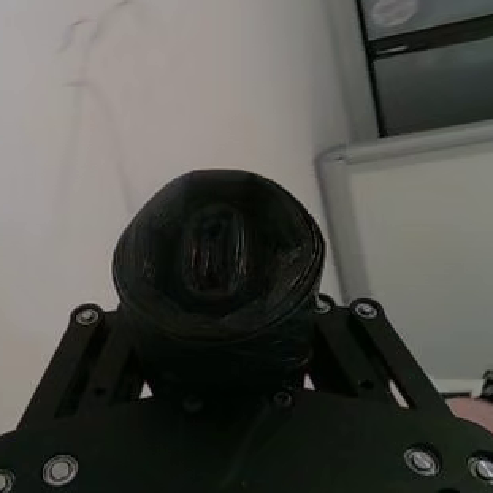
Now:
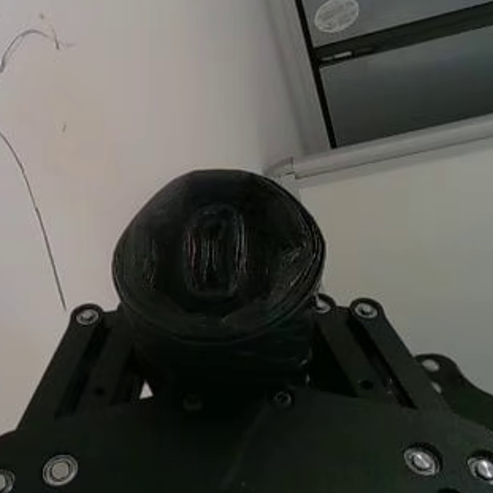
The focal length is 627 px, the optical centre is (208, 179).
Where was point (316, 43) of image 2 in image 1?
[371, 36]
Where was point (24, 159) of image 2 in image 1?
[111, 117]
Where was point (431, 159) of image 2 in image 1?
[480, 152]
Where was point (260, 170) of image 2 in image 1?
[312, 155]
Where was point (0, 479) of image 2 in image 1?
on the gripper
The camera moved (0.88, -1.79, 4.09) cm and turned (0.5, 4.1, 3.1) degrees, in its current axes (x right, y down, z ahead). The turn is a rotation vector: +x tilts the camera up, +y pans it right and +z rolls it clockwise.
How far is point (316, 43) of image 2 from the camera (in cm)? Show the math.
Same point in image 1: (371, 36)
Lens distortion: small
With the camera's turn undone = (371, 36) rotated by (-0.5, -4.1, -3.1) degrees = (316, 37)
Shift in y = 37 - 43 = -6 px, too small to triangulate
Estimated depth ≈ 102.7 cm
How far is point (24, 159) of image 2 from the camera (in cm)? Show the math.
Same point in image 1: (111, 117)
Lens distortion: small
With the camera's turn undone = (111, 117) rotated by (-0.5, -4.1, -3.1) degrees = (61, 128)
Shift in x = 61 - 24 = 37 px
Pixels from centre = 61 - 208 = -147 px
Depth = (focal length * move right - pixels from centre * move ahead) / shift = (627 * 0.88 - (-147) * 4.09) / 37 = (551.76 - (-601.23)) / 37 = 1152.99 / 37 = 31.2 cm
